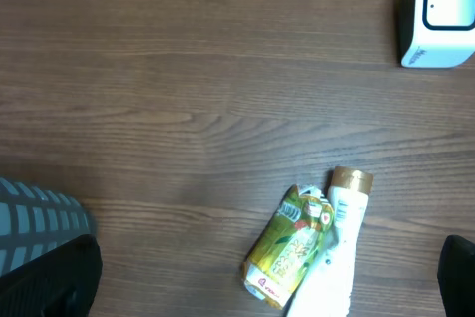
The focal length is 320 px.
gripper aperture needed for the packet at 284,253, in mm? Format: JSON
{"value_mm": 64}
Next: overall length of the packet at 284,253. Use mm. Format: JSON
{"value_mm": 136}
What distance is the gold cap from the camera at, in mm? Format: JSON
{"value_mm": 377}
